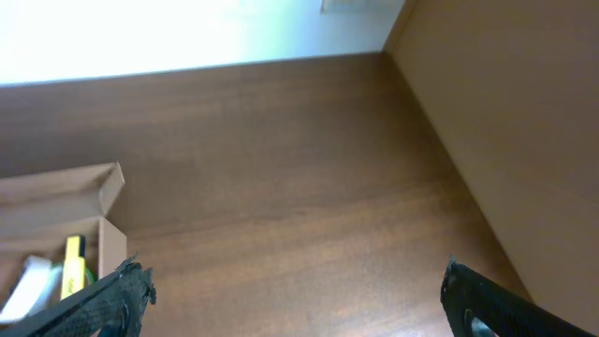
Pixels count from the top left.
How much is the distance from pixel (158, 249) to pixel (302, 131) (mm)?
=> Roughly 378 millimeters in a straight line.
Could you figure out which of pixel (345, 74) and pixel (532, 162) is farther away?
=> Pixel (345, 74) is the more distant one.
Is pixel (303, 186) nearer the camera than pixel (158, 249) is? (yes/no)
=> no
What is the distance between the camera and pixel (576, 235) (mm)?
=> 492 millimeters or so.
